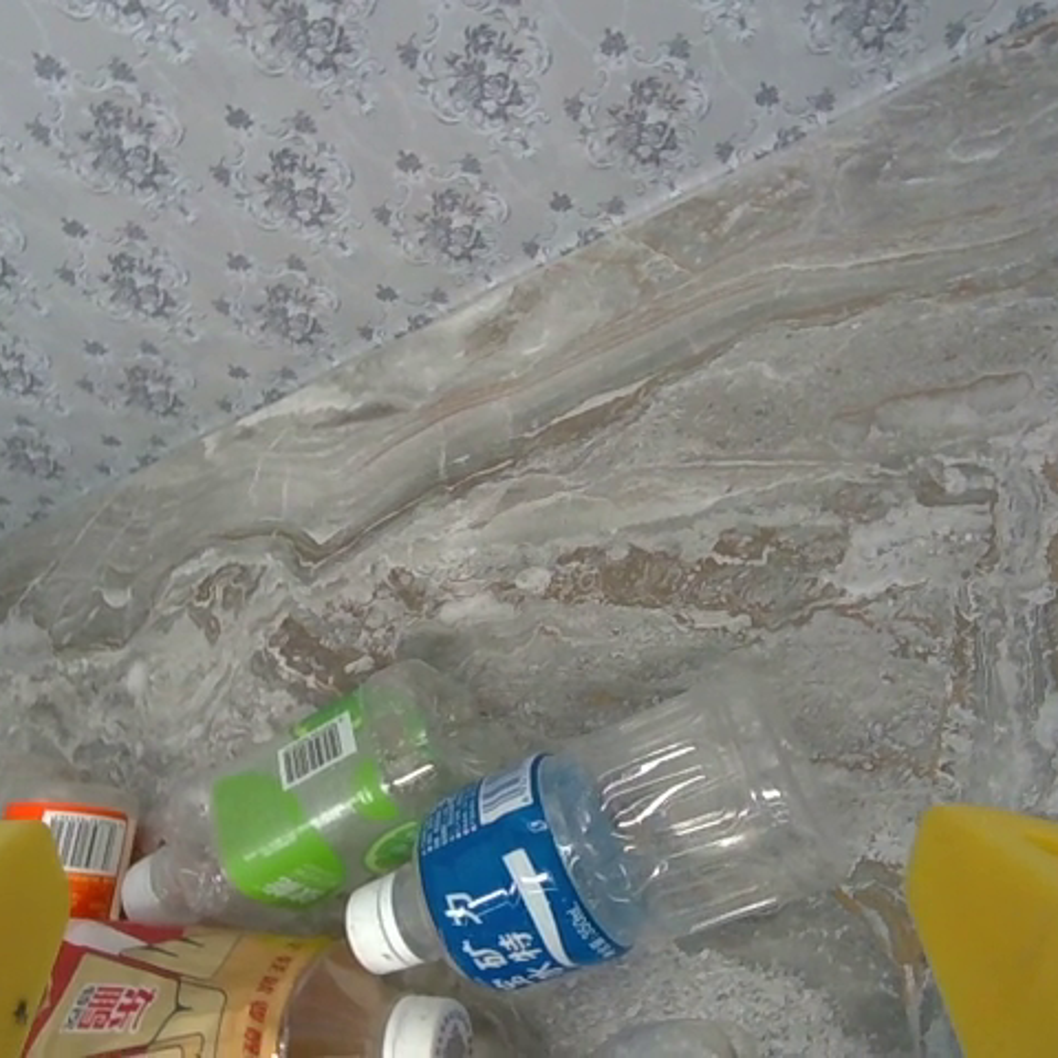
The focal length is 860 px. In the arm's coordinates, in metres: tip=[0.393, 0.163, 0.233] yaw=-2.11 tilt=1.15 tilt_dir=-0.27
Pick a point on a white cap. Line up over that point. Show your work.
White cap: at (426, 1026)
Going straight down, the gripper lands at: (868, 1031)
Gap right in the image ~ -0.119 m
Gap up in the image ~ 0.006 m
Image right, in the arm's axes = (cos(yaw), sin(yaw)) = (cos(-2.11), sin(-2.11)) = (-0.513, -0.858)
Image up, in the arm's axes = (-sin(yaw), cos(yaw)) = (0.858, -0.513)
Move = gap right * image right + gap up * image up = -0.119 * (-0.513, -0.858) + 0.006 * (0.858, -0.513) = (0.066, 0.099) m
Goal = tip + move = (0.393, 0.163) + (0.066, 0.099) = (0.459, 0.262) m
Distance to move = sqrt(0.066**2 + 0.099**2) = 0.119 m
Lined up before the move (within 0.02 m)? 0.119 >= 0.02, so no
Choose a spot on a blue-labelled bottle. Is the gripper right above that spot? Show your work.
Blue-labelled bottle: at (673, 825)
Going straight down, the gripper lands at: (868, 1031)
Gap right in the image ~ -0.028 m
Gap up in the image ~ 0.047 m
Image right, in the arm's axes = (cos(yaw), sin(yaw)) = (cos(-2.11), sin(-2.11)) = (-0.513, -0.858)
Image up, in the arm's axes = (-sin(yaw), cos(yaw)) = (0.858, -0.513)
Move = gap right * image right + gap up * image up = -0.028 * (-0.513, -0.858) + 0.047 * (0.858, -0.513) = (0.055, 0.000) m
Goal = tip + move = (0.393, 0.163) + (0.055, 0.000) = (0.448, 0.163) m
Distance to move = sqrt(0.055**2 + 0.000**2) = 0.055 m
Lined up (within 0.02 m)? 0.055 >= 0.02, so no
